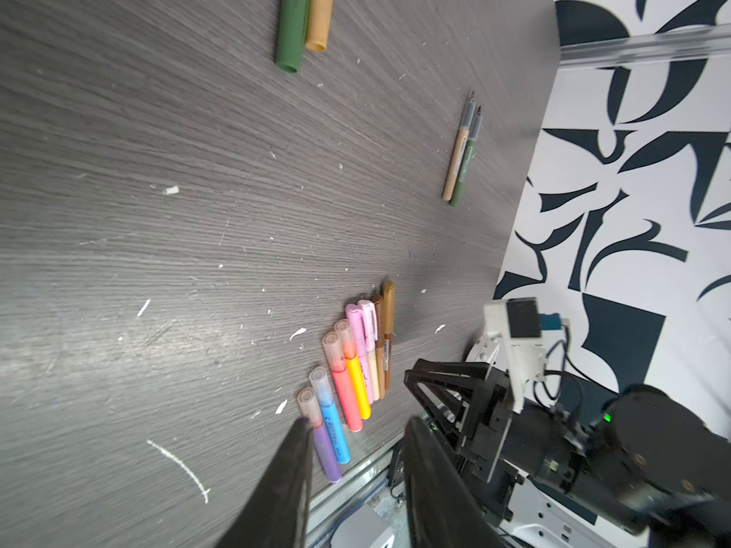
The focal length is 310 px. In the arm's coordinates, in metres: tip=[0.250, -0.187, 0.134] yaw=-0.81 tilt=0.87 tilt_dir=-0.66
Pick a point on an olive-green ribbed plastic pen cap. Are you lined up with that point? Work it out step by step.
Olive-green ribbed plastic pen cap: pixel (292, 48)
Going straight down, the gripper lands at: (179, 306)
Offset right in the picture ≈ 0.075 m
Offset up in the picture ≈ 0.126 m
Picture right, in the arm's axes = (cos(yaw), sin(yaw)) = (cos(-0.81), sin(-0.81)) = (0.689, -0.724)
Picture up, in the arm's axes = (-sin(yaw), cos(yaw)) = (0.724, 0.689)
Move = offset right × picture right + offset up × picture up = 0.075 × (0.689, -0.724) + 0.126 × (0.724, 0.689) = (0.143, 0.033) m
New position = tip + move = (0.250, -0.187) + (0.143, 0.033) = (0.393, -0.154) m
Length of the move = √(0.143² + 0.033²) = 0.147 m
Lined up (within 0.02 m)? 0.147 ≥ 0.02, so no
